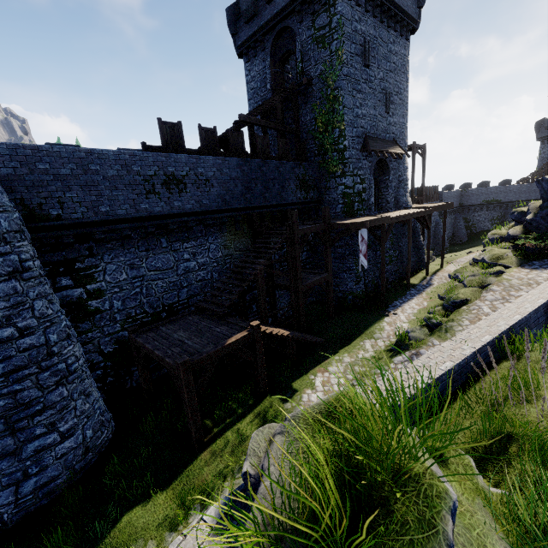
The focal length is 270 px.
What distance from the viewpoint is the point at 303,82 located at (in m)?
18.6

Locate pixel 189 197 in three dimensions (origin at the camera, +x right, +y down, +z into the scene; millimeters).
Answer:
(-3987, -3623, 12953)

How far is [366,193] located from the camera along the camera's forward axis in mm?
20859

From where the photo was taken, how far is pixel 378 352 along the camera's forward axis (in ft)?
43.4

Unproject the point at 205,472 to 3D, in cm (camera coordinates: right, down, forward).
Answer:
(-206, 592, 819)

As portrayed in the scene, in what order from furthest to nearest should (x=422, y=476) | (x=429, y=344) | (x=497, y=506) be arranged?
(x=429, y=344)
(x=497, y=506)
(x=422, y=476)

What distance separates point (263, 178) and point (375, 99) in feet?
37.4

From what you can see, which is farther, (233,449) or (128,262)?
(128,262)

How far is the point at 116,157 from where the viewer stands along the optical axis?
1058 centimetres

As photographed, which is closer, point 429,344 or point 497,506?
point 497,506

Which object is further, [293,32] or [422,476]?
[293,32]

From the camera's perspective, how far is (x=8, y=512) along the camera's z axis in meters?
7.24

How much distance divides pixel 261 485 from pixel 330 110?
20.9 m

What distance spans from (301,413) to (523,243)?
22976 millimetres

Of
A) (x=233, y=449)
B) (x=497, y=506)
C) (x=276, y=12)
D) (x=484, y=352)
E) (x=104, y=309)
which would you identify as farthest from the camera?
(x=276, y=12)

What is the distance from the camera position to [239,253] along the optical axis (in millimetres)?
16125

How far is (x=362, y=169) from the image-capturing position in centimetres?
2008

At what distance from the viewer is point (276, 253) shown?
60.4 feet

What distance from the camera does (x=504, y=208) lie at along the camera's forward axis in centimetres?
4544

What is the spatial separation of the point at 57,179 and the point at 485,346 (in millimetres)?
13110

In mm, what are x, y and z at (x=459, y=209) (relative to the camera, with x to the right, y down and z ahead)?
(31037, -10824, 45875)

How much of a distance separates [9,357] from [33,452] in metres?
2.81

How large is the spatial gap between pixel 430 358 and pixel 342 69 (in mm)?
19086
